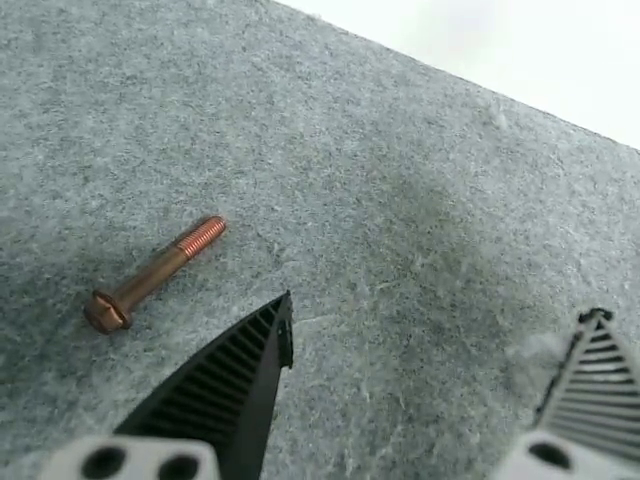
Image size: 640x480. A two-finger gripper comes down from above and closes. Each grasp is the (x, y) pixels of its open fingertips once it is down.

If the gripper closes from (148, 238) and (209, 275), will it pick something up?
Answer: Yes

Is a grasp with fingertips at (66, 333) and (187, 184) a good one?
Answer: No

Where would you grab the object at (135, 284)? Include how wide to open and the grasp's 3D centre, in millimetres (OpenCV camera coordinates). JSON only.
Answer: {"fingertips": [[120, 246], [202, 293]], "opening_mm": 42, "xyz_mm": [-72, 14, 205]}

